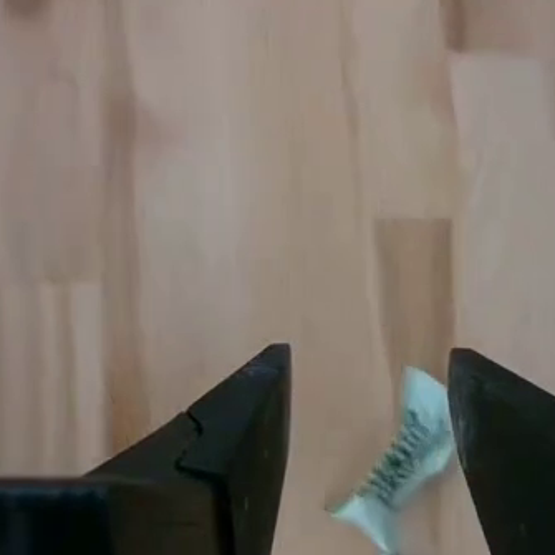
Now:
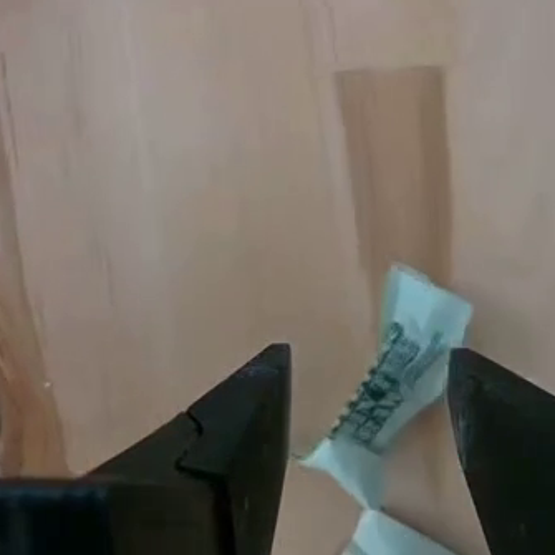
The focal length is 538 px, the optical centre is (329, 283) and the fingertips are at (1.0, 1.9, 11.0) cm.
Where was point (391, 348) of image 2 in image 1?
[407, 429]
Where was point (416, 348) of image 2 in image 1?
[426, 430]
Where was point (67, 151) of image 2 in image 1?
[180, 268]
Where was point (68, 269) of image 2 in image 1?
[173, 358]
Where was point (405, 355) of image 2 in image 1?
[418, 435]
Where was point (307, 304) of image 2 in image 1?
[344, 394]
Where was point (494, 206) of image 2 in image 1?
[486, 324]
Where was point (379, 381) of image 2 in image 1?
[397, 453]
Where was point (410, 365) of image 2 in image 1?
[421, 443]
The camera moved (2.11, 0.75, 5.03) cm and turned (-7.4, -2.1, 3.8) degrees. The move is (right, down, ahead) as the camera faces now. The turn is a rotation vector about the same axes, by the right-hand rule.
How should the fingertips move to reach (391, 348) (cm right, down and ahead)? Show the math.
Same point in image 1: (407, 429)
Lens distortion: small
Corrected for the turn = (407, 429) rotated by (7.4, 2.1, -3.8) degrees = (432, 351)
Shift in x = 432 − 391 = 41 px
Pixels from centre = 432 − 329 = 103 px
Depth = (focal length × move right − pixels from centre × move ahead) / shift = (538 × 2.11 − 103 × 5.03) / 41 = (1135.18 − 518.09) / 41 = 617.09 / 41 = 15.1 cm
Right of the camera = (x − centre x) × depth / focal length = (391 − 329) × 15.1 / 538 = 1.7 cm
Down from the camera = (y − centre y) × depth / focal length = (348 − 283) × 15.1 / 538 = 1.8 cm
From the fingertips = (right, down, depth) − fingertips = (1.7, 1.8, 15.1) − (1.0, 1.9, 11.0) = (0.7, -0.1, 4.1) cm
Would closing now pinch that exact spot? no
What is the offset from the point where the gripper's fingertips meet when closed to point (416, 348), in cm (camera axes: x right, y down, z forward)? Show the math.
Same point in image 1: (426, 430)
Lens distortion: small
Corrected for the turn = (426, 430) rotated by (7.4, 2.1, -3.8) degrees = (451, 351)
Shift in x = 451 − 416 = 35 px
Pixels from centre = 451 − 329 = 122 px
Depth = (focal length × move right − pixels from centre × move ahead) / shift = (538 × 2.11 − 122 × 5.03) / 35 = (1135.18 − 613.66) / 35 = 521.52 / 35 = 14.9 cm
Right of the camera = (x − centre x) × depth / focal length = (416 − 329) × 14.9 / 538 = 2.4 cm
Down from the camera = (y − centre y) × depth / focal length = (348 − 283) × 14.9 / 538 = 1.8 cm
From the fingertips = (right, down, depth) − fingertips = (2.4, 1.8, 14.9) − (1.0, 1.9, 11.0) = (1.4, -0.1, 3.9) cm
Would closing now pinch that exact spot? no
